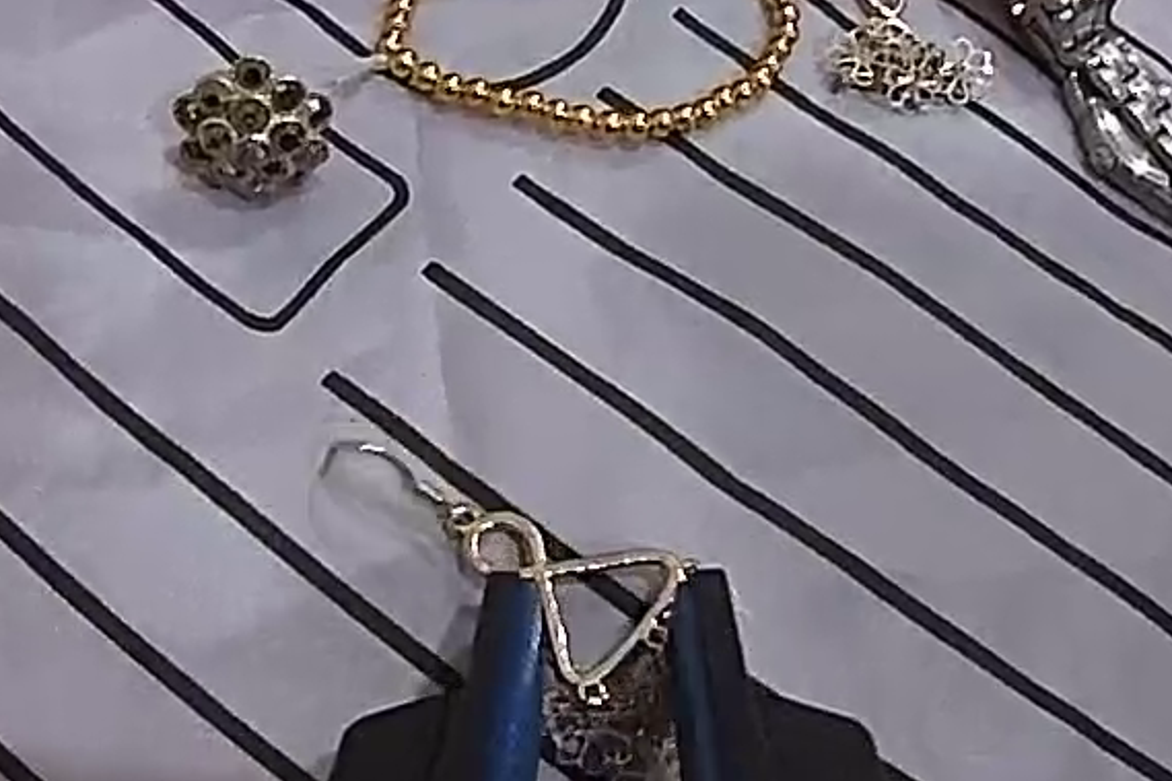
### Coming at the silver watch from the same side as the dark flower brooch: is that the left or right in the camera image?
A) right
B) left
B

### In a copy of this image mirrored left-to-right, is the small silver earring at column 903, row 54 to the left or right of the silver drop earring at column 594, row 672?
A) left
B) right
A

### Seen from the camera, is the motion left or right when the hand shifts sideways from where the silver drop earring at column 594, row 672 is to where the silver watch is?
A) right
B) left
A

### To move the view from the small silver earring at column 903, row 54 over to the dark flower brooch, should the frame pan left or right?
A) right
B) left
B

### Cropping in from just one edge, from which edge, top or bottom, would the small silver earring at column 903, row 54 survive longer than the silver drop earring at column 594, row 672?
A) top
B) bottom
B

